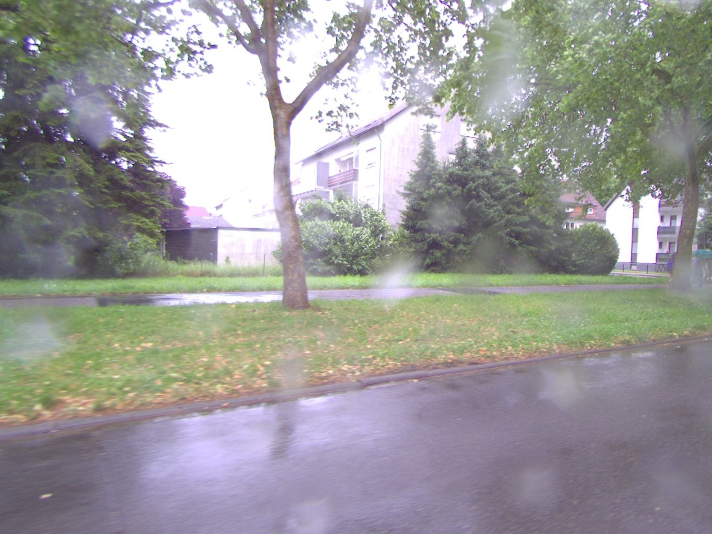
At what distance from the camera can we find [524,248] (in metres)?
34.0

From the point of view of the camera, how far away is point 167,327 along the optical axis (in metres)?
7.67

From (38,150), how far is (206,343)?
16.1 meters

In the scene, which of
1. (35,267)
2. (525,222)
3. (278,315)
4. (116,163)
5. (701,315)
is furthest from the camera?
(525,222)

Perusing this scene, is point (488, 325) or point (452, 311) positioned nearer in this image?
point (488, 325)

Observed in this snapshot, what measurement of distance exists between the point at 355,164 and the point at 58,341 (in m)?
34.0

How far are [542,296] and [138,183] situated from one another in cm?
1675

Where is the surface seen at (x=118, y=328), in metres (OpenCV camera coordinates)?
(-3.62, 0.91, 7.49)

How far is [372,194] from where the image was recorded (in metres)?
36.6

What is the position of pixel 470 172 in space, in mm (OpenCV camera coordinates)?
(7761, -6106, 32390)

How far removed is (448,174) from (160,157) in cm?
1858

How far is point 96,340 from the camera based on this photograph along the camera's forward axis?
21.7 feet

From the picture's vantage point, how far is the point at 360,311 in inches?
378

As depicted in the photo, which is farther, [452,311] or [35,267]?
[35,267]

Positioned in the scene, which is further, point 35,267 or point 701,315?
point 35,267

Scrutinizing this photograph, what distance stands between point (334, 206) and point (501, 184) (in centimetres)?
1273

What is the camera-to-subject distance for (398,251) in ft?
102

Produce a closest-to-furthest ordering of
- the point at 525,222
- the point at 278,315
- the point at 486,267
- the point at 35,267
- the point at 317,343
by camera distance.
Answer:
the point at 317,343
the point at 278,315
the point at 35,267
the point at 486,267
the point at 525,222

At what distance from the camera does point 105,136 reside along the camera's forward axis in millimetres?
19749

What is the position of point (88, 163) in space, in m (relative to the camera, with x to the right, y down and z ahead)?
(-11.39, -4.26, 20.86)

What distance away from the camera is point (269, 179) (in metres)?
9.29

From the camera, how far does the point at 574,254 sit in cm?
3617

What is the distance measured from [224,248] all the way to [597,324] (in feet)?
75.0
